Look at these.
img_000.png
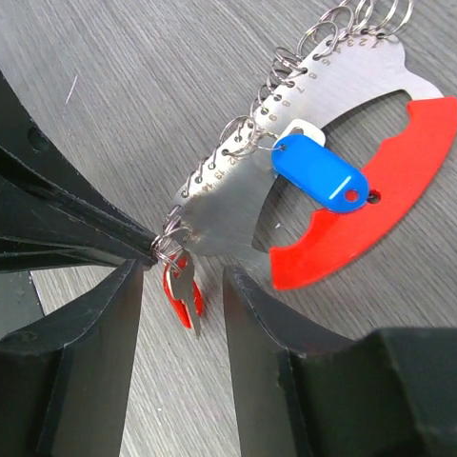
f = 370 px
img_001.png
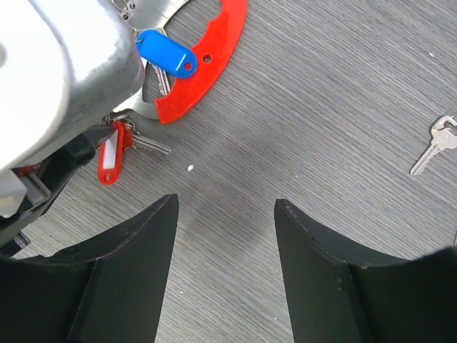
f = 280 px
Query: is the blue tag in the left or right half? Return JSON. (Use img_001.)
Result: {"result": "left"}
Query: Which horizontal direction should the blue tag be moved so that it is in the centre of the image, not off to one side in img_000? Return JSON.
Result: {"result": "left"}
